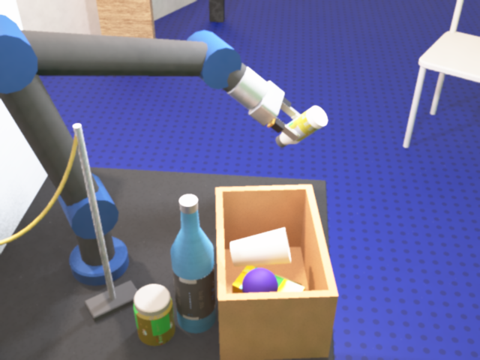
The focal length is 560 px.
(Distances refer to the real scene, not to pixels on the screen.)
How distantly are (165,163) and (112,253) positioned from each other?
1.495m

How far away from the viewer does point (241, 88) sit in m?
1.203

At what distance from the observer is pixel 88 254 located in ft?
3.772

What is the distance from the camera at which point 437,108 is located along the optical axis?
3059 millimetres

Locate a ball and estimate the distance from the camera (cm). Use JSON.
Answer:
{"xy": [259, 281], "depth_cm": 99.7}

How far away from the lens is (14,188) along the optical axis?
4.250 feet

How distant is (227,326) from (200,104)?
2.229 m

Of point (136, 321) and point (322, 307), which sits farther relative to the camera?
point (136, 321)

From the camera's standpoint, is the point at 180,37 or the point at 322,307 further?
the point at 180,37

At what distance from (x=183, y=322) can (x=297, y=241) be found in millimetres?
326

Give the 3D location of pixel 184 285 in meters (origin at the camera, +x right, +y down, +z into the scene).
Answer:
(-0.100, 0.188, 1.000)

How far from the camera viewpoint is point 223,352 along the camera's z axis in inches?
39.91

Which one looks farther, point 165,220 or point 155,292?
point 165,220

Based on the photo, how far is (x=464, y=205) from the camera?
241.0 cm

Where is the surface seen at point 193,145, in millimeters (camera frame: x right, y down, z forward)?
(-228, -172, 2773)

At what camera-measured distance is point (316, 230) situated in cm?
105.9

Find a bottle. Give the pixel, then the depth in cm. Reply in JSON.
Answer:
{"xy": [193, 271], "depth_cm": 97.5}

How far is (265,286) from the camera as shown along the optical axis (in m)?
0.995

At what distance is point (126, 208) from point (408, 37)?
3.006 metres
